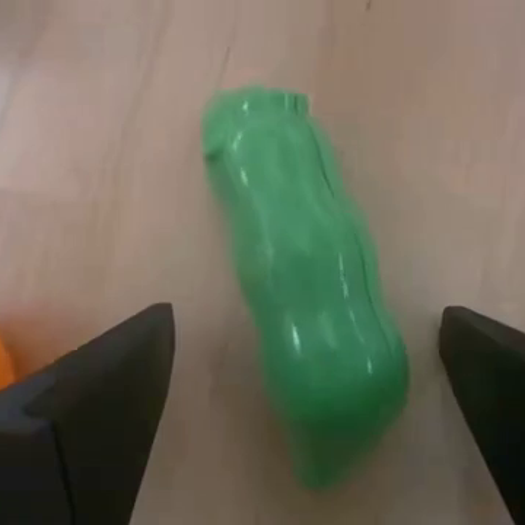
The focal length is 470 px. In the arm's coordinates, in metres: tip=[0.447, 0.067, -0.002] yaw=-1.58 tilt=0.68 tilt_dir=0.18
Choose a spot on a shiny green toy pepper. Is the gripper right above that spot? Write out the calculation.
Shiny green toy pepper: pixel (308, 277)
Spot straight below the gripper: (307, 337)
Error right in the image ≈ 0.002 m
Error up in the image ≈ 0.008 m
Image right, in the arm's axes = (cos(yaw), sin(yaw)) = (cos(-1.58), sin(-1.58)) = (-0.009, -1.000)
Image up, in the arm's axes = (-sin(yaw), cos(yaw)) = (1.000, -0.009)
Move = error right × image right + error up × image up = 0.002 × (-0.009, -1.000) + 0.008 × (1.000, -0.009) = (0.008, -0.002) m
Goal = tip + move = (0.447, 0.067) + (0.008, -0.002) = (0.455, 0.065) m
Length of the move = √(0.008² + (-0.002)²) = 0.008 m
Lined up (within 0.02 m)? 0.008 < 0.02, so yes
